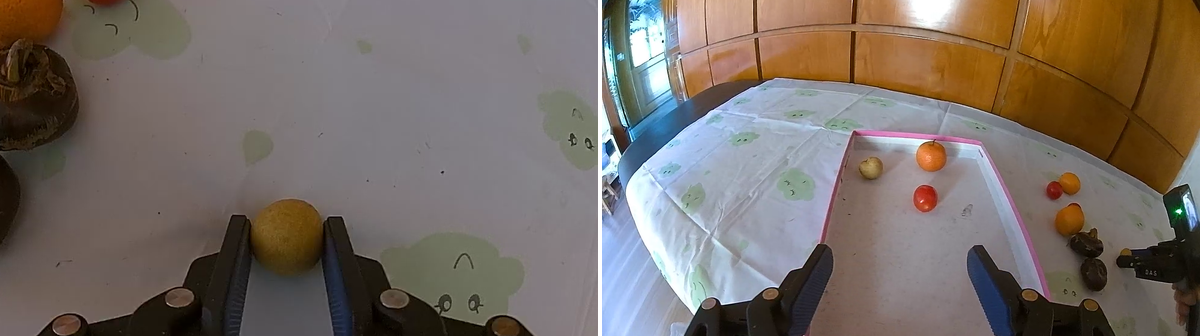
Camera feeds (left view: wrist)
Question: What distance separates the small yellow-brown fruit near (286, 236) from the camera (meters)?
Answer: 0.107 m.

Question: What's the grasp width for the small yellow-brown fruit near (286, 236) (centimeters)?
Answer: 2.2 cm.

